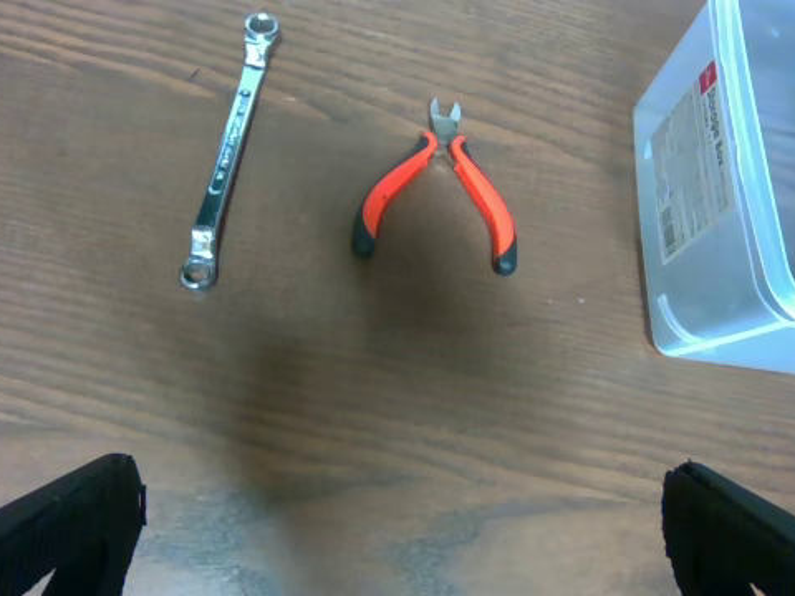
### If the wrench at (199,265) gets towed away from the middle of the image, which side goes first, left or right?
left

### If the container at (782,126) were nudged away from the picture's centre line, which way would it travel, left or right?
right

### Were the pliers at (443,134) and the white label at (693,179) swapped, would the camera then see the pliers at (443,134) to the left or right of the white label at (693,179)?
right

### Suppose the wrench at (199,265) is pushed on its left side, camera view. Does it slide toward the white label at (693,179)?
yes

